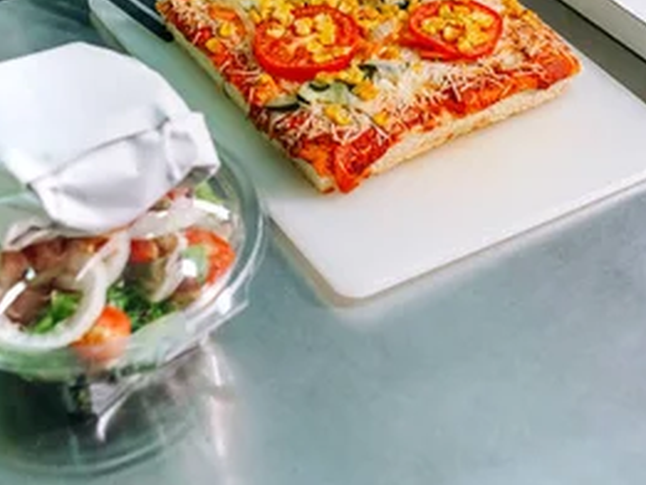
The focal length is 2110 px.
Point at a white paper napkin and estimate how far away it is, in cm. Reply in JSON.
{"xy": [63, 144], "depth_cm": 97.8}
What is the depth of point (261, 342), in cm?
109.2
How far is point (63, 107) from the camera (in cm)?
100.0
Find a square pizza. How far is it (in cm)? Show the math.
Pixel: (367, 48)
Edge pixels: (164, 18), (575, 68)
Apparent size = √((575 − 164)² + (68 − 18)²) = 414 px
Real size ≈ 23.7 cm
Distance from the camera = focal length × real size ÷ apparent size = 2110 × 23.7 ÷ 414 = 120.8 cm
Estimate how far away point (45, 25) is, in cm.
131.1
